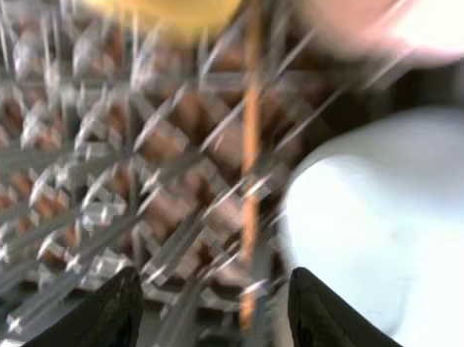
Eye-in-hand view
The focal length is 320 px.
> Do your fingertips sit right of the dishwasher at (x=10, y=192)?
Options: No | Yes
Yes
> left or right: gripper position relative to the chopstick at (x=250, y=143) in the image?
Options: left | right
left
